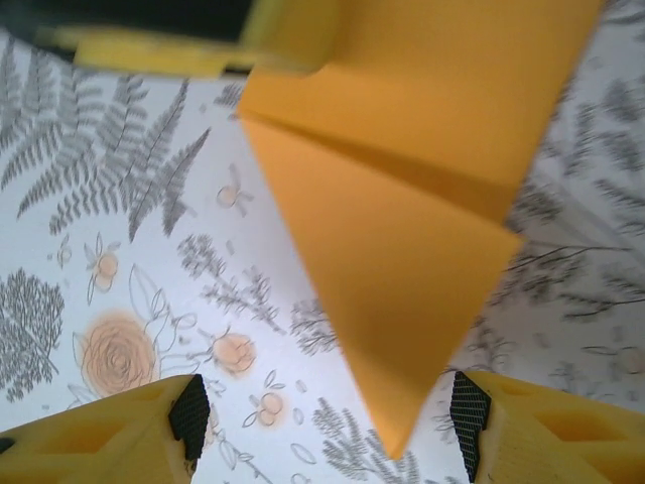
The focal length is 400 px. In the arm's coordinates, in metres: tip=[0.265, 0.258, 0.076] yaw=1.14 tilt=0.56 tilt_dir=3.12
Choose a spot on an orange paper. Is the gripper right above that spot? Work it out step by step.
Orange paper: at (395, 153)
Spot straight below the gripper: (362, 348)
Gap right in the image ≈ 0.014 m
Gap up in the image ≈ 0.071 m
Image right, in the arm's axes = (cos(yaw), sin(yaw)) = (cos(1.14), sin(1.14)) = (0.418, 0.909)
Image up, in the arm's axes = (-sin(yaw), cos(yaw)) = (-0.909, 0.418)
Move = gap right × image right + gap up × image up = 0.014 × (0.418, 0.909) + 0.071 × (-0.909, 0.418) = (-0.059, 0.042) m
New position = tip + move = (0.265, 0.258) + (-0.059, 0.042) = (0.206, 0.300) m
Distance to move = √((-0.059)² + 0.042²) = 0.072 m
Lined up (within 0.02 m)? 0.072 ≥ 0.02, so no
